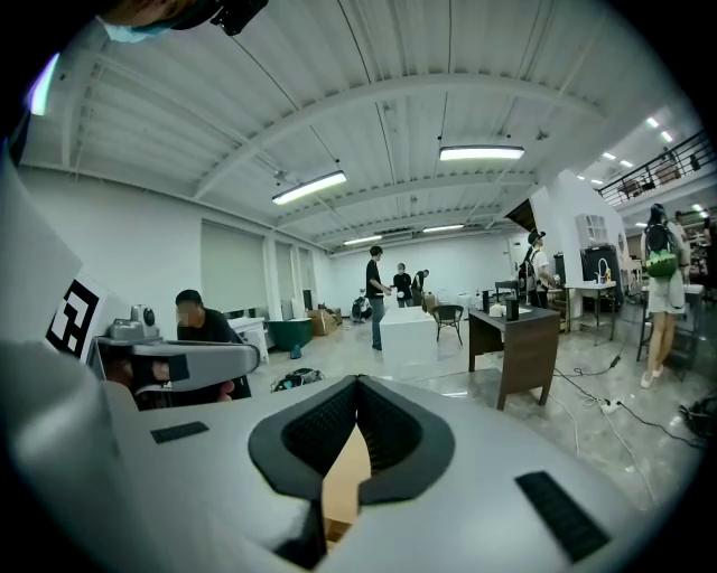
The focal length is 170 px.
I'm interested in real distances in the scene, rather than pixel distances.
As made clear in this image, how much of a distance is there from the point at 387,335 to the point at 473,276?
3809 mm

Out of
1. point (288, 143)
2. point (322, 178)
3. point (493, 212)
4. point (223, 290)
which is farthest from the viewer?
point (493, 212)

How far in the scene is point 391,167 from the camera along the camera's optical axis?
2.244m

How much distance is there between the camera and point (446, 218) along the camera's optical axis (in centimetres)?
397.6

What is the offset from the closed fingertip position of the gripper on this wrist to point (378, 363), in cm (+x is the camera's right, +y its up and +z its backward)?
(28.6, -98.8, -220.0)

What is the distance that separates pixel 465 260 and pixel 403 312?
3025mm

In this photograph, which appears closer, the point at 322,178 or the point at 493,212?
the point at 322,178

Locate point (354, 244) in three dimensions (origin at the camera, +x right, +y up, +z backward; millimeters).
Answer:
(-121, 1367, -4857)

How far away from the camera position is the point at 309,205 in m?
3.105

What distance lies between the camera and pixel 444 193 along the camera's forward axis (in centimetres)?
307.6

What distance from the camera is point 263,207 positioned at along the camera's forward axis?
2809mm

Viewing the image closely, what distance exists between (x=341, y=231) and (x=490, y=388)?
460.5 centimetres

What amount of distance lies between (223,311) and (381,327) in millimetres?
2660

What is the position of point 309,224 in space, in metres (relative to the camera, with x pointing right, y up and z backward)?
(-1.223, 1.666, -3.966)

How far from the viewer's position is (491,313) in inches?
41.62

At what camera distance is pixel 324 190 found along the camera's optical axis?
106.74 inches

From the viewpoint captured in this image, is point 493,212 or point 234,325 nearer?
point 234,325

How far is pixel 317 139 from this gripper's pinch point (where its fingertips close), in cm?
239.0

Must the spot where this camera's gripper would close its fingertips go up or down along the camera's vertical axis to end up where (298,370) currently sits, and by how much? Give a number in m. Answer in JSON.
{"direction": "down", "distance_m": 0.975}

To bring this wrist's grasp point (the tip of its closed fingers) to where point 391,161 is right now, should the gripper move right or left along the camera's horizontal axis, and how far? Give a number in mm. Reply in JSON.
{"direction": "right", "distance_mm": 493}

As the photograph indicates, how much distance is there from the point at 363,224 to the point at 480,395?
448.0cm

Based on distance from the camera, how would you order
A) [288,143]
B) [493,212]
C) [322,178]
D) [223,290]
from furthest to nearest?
[493,212] > [223,290] > [322,178] > [288,143]

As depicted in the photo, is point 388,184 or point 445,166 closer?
point 445,166

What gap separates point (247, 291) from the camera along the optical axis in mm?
2993

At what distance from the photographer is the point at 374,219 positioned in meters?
4.305

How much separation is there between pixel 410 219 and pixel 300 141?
3387 millimetres

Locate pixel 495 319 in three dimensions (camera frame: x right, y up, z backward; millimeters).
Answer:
(984, -206, -1009)
